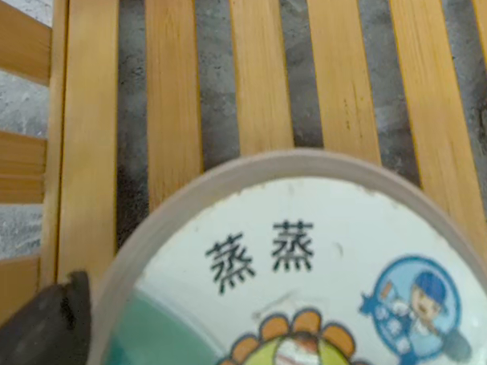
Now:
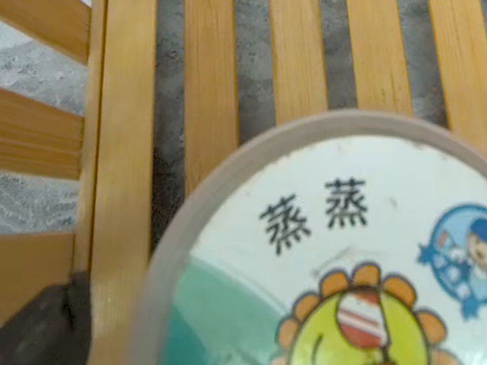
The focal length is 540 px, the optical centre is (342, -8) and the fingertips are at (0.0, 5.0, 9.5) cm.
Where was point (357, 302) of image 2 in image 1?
[295, 349]
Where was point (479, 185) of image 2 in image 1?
[427, 236]
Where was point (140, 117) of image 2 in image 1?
[103, 137]
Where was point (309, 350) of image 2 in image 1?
out of view
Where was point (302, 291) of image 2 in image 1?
[242, 333]
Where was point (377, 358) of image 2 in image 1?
out of view
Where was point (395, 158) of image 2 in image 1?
[345, 202]
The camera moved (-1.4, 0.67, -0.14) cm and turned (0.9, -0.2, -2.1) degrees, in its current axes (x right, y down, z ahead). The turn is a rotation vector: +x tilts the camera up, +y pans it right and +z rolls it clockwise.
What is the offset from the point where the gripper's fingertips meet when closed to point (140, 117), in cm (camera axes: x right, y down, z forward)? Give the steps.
Match in image 1: (103, 137)
Lens distortion: small
Without the rotation = (103, 137) rotated by (-0.9, 0.2, 2.1) degrees = (99, 137)
Disparity in x = 99 - 140 = -41 px
Pixels from centre = 99 - 342 = -243 px
Depth = (focal length · move right - pixels from centre · move ahead) / disparity = (540 · (-1.4) - (-243) · (-0.14)) / (-41) = (-756 - 34.02) / (-41) = -790.02 / (-41) = 19.3 cm
Right of the camera ≈ -7.2 cm
Down from the camera ≈ 4.2 cm
From the fingertips = (right, down, depth) - fingertips = (-7.2, 4.2, 19.3) - (0.0, 5.0, 9.5) = (-7.2, -0.8, 9.8) cm
Is that point where the fingertips would close? no
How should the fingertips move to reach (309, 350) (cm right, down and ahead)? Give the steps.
Match in image 1: out of view, so can't triangulate
Depth by eye ≈ 8.9 cm
Right of the camera ≈ -0.5 cm
Down from the camera ≈ 5.5 cm
From the fingertips = (right, down, depth) - fingertips = (-0.5, 5.5, 8.9) - (0.0, 5.0, 9.5) = (-0.5, 0.5, -0.6) cm
Is that point where the fingertips would close? yes
